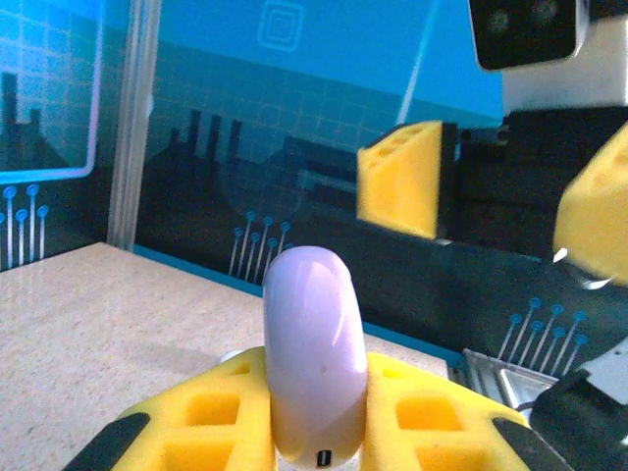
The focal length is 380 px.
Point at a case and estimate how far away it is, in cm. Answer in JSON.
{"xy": [314, 343], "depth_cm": 7.0}
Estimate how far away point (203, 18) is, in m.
0.691
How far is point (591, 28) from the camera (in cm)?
14.8
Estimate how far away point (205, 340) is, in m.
0.549
